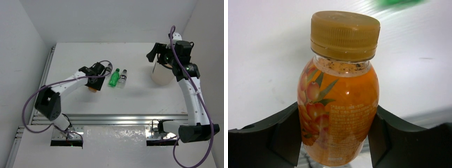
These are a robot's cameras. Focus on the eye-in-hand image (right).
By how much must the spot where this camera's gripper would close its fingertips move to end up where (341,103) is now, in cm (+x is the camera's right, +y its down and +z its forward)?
(0.6, -0.5, -6.5)

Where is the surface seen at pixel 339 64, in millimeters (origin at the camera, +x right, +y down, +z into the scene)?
(-1, -14, 86)

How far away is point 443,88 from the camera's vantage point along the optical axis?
281 mm

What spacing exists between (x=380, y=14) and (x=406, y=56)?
0.090 meters

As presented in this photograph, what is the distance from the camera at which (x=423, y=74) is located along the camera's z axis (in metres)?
0.270

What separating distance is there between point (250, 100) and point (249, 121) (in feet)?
0.194

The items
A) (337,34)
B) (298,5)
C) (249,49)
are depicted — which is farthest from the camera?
(249,49)

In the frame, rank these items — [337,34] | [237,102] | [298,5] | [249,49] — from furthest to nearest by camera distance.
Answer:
[237,102] > [249,49] > [298,5] > [337,34]

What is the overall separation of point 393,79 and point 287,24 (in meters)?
0.224

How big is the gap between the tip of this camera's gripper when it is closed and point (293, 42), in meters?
0.162

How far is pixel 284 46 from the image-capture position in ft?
0.831

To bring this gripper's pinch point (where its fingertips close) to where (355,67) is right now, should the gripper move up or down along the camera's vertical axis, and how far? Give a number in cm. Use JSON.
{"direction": "up", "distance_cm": 2.8}

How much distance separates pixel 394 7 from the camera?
226mm

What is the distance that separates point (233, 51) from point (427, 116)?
1.412 feet

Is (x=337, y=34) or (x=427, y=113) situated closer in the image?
(x=337, y=34)

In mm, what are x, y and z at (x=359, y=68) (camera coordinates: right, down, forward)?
(13, -11, 91)

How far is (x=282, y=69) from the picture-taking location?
27.1cm

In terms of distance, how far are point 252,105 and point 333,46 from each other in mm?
307

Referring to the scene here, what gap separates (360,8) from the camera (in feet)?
0.745

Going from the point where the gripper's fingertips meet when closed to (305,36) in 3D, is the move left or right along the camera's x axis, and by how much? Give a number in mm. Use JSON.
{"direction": "left", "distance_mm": 59}

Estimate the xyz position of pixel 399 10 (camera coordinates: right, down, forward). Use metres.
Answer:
(0.099, -0.127, 0.227)

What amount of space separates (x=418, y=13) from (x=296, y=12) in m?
0.207

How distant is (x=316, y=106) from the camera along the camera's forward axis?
0.289 feet

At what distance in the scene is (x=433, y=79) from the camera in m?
0.273

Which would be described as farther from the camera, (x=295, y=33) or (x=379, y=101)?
(x=379, y=101)

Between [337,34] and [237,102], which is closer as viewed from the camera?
[337,34]

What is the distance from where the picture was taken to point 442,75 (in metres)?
0.269
